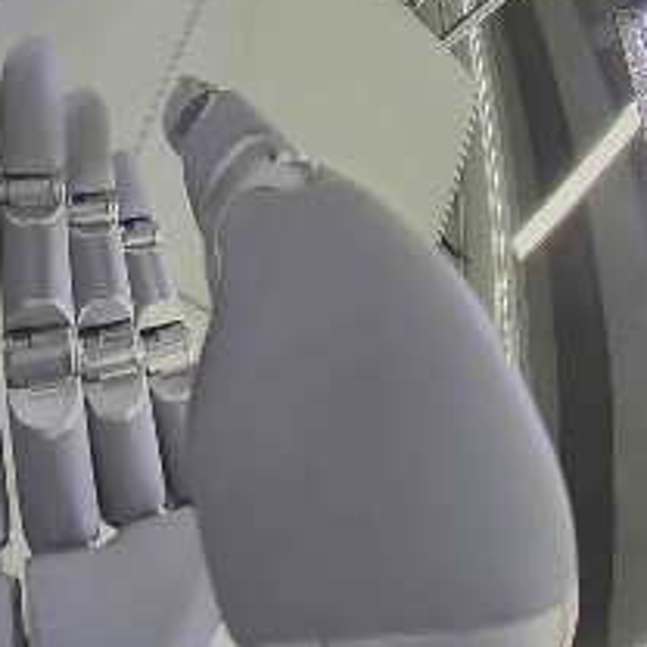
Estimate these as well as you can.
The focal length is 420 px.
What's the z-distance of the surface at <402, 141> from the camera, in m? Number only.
1.17
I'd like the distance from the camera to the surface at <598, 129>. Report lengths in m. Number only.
1.96
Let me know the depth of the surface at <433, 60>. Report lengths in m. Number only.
1.16
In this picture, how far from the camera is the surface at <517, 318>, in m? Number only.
1.98
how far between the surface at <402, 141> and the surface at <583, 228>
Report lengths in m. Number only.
1.46
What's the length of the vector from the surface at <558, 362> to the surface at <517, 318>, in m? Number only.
0.33
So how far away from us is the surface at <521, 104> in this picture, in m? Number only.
2.37
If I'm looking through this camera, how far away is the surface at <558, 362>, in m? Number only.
2.04
